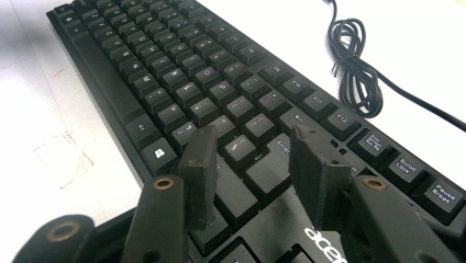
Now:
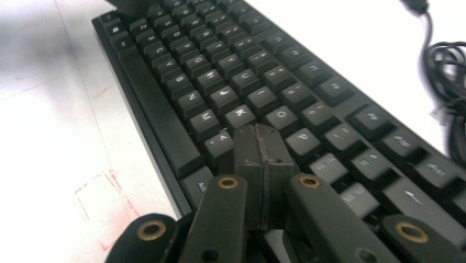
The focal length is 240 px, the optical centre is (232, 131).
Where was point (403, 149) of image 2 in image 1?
[296, 88]
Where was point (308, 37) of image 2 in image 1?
[240, 21]
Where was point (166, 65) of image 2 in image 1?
[114, 44]
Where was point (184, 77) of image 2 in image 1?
[129, 52]
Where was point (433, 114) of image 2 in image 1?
[331, 71]
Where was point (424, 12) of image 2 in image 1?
[332, 0]
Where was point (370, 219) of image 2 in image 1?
[269, 136]
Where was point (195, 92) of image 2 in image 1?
[138, 62]
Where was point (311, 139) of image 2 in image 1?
[229, 87]
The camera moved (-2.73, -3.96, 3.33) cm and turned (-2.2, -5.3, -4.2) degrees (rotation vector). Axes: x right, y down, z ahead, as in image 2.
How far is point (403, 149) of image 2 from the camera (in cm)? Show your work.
In image 1: (296, 88)
Lens distortion: small
Corrected for the turn = (296, 88) rotated by (2.2, 5.3, 4.2) degrees = (324, 83)
Disparity in x = 324 - 403 = -79 px
Pixels from centre = 324 - 232 = 92 px
Depth = (focal length * move right - pixels from centre * move ahead) / disparity = (240 * (-2.73) - 92 * 3.33) / (-79) = (-655.2 - 306.36) / (-79) = -961.56 / (-79) = 12.2 cm
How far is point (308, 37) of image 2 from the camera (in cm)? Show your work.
In image 1: (240, 21)
Lens distortion: small
Corrected for the turn = (240, 21) rotated by (2.2, 5.3, 4.2) degrees = (271, 10)
Disparity in x = 271 - 308 = -37 px
Pixels from centre = 271 - 232 = 39 px
Depth = (focal length * move right - pixels from centre * move ahead) / disparity = (240 * (-2.73) - 39 * 3.33) / (-37) = (-655.2 - 129.87) / (-37) = -785.07 / (-37) = 21.2 cm
